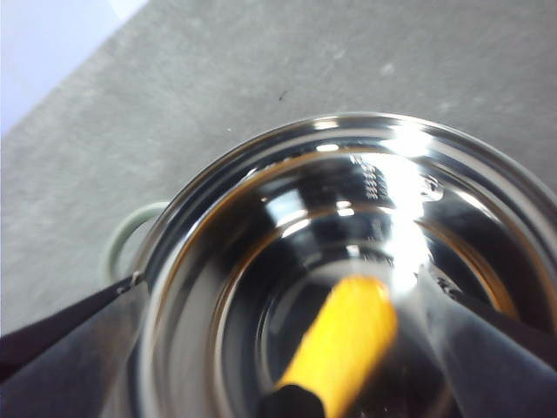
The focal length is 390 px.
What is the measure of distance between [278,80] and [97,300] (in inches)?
16.30

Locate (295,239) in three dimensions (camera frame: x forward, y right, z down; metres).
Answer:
(0.288, 0.007, 0.023)

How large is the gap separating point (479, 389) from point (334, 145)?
0.160m

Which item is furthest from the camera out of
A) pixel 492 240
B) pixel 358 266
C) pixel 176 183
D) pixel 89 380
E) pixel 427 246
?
pixel 176 183

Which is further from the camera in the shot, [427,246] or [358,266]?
[358,266]

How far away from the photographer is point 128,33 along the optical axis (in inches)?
24.16

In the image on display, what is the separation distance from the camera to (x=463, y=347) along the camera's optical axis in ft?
0.346

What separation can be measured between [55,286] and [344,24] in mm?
449

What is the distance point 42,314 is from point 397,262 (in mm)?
350

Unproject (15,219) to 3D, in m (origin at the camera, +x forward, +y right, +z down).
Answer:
(0.471, -0.323, 0.015)

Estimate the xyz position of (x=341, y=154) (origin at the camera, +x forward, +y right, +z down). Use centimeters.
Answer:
(23.8, 3.4, -3.2)

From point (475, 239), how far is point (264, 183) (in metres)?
0.130

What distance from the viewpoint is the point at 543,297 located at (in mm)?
183

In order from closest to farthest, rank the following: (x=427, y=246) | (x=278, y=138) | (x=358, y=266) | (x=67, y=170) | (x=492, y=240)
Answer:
(x=492, y=240) < (x=278, y=138) < (x=427, y=246) < (x=358, y=266) < (x=67, y=170)

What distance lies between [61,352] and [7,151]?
1.895 ft

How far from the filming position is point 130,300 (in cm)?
11.4

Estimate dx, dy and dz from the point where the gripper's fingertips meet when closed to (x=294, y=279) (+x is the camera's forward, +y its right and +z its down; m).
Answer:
(0.160, 0.007, 0.028)

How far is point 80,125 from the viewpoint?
52.9 cm

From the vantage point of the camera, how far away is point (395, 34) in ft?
1.519

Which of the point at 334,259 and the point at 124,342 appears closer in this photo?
the point at 124,342

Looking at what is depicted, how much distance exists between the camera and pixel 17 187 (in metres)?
0.499

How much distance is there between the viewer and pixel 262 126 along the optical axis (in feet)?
1.457

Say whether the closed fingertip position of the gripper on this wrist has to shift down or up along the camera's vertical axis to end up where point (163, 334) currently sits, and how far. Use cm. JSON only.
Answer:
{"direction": "down", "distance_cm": 4.6}

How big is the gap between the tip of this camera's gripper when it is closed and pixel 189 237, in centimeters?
12.1

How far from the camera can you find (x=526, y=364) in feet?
0.274

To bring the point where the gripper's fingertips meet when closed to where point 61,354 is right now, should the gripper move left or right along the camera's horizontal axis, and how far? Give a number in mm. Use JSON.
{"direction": "left", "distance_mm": 48}

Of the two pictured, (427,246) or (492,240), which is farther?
(427,246)
